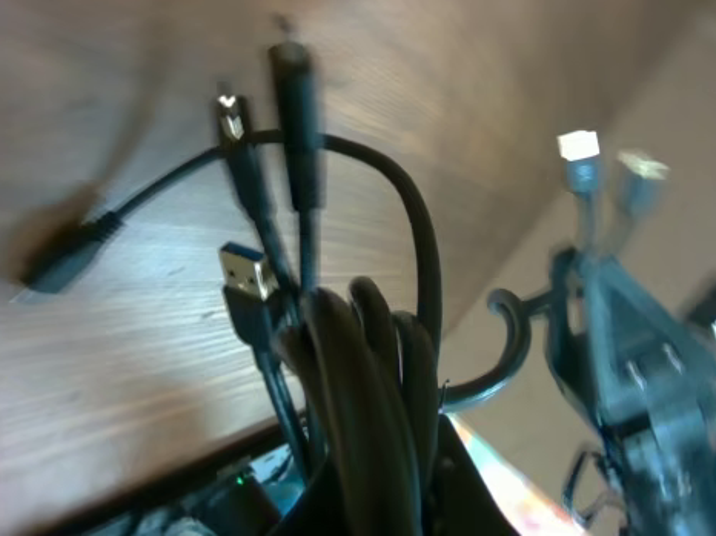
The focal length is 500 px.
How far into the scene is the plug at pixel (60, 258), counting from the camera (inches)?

roughly 8.3 in

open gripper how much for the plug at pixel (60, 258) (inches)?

roughly 0.8 in

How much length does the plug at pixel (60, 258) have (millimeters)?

roughly 46 mm

